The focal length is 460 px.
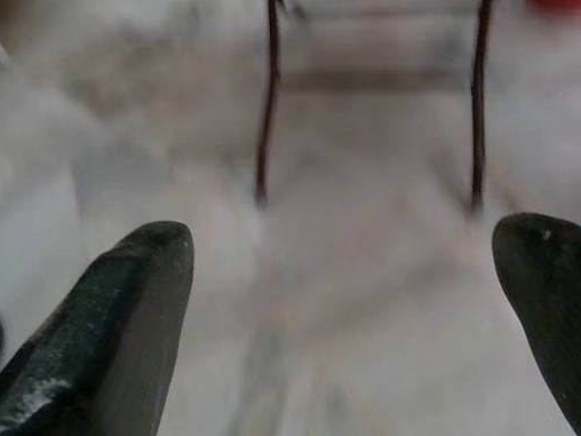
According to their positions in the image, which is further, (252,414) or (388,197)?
(388,197)

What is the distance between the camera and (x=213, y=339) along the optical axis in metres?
0.83

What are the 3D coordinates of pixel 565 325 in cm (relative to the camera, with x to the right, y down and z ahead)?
(4.5, 1.8, 7.6)

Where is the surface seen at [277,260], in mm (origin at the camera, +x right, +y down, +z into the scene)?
(-27, 81, 887)

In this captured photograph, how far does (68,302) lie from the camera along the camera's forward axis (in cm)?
6.4

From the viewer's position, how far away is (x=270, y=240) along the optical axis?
91.1cm

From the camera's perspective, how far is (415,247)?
0.86 meters

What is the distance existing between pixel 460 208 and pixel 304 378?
42.8 centimetres

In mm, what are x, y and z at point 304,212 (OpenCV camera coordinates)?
(27, -11, 932)

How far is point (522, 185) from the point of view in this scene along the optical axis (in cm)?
89.8

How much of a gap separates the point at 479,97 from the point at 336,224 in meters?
0.34

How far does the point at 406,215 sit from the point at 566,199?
0.981 ft

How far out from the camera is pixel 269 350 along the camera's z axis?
801mm

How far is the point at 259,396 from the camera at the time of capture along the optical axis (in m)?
0.76

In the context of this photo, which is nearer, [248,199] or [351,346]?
[351,346]

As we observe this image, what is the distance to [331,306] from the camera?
82.7 cm

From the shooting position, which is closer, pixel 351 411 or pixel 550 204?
pixel 351 411

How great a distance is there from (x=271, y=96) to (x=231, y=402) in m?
0.56

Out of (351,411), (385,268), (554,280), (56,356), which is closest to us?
(56,356)

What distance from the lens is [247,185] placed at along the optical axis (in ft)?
3.23

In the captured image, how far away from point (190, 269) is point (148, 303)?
31 millimetres

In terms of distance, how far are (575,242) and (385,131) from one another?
3.144ft

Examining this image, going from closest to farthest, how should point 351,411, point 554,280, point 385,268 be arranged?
point 554,280, point 351,411, point 385,268
